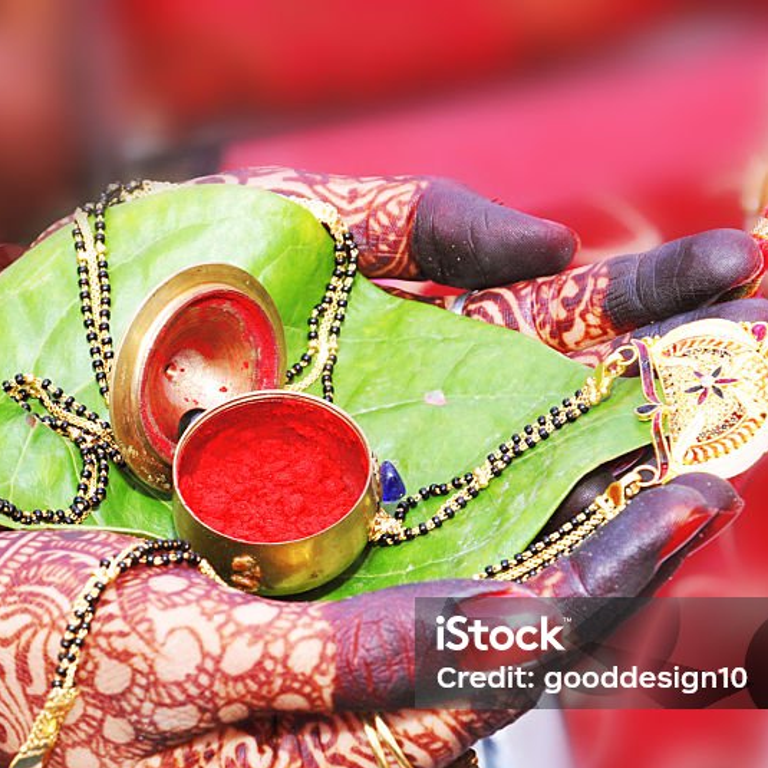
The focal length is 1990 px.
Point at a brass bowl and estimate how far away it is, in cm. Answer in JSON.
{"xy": [191, 361], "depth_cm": 38.3}
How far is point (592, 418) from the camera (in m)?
0.365
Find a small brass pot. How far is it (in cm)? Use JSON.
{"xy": [297, 551], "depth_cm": 35.4}
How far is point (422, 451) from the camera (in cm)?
38.4
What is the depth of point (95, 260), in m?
0.398
